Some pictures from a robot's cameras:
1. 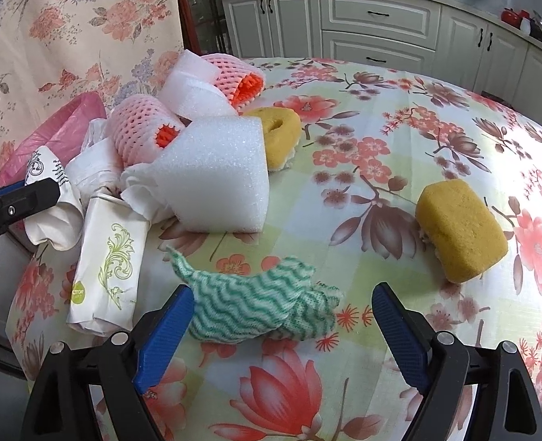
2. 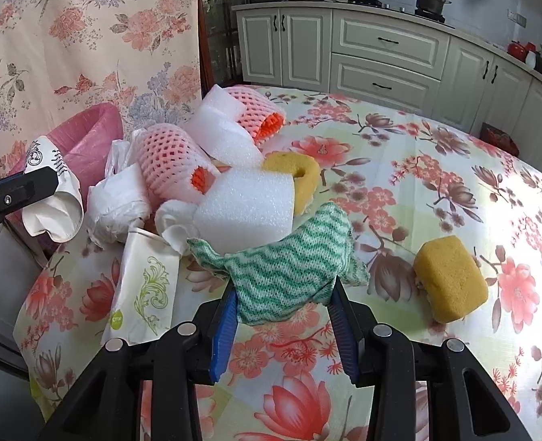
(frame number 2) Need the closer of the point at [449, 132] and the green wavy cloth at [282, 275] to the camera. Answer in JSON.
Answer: {"value": "green wavy cloth at [282, 275]"}
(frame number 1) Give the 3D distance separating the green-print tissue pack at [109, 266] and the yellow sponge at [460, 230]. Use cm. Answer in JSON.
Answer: {"value_cm": 22.4}
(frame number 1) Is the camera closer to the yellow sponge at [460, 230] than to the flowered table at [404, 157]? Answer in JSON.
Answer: {"value": true}
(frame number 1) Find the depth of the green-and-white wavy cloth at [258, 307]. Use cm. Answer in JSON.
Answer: {"value_cm": 11.2}
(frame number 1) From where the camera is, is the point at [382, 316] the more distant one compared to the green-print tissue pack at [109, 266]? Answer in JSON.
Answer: {"value": false}
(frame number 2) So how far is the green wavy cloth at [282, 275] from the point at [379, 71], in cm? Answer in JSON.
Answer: {"value_cm": 165.3}
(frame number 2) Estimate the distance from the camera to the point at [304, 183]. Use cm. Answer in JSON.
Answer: {"value_cm": 22.1}
